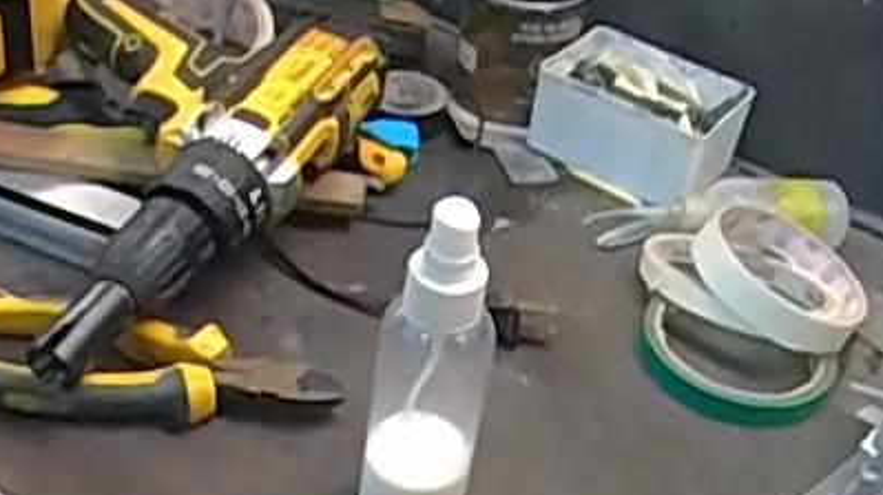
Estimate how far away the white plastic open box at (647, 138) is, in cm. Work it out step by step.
Opposite edges: (536, 80), (732, 161)
True size ≈ 11.9 cm
Size in the image = sqrt((732 - 536)^2 + (161 - 80)^2) = 212 px
Focal length ≈ 1250 px
Depth = focal length * true size / size in the image = 1250 * 11.9 / 212 = 70.2 cm
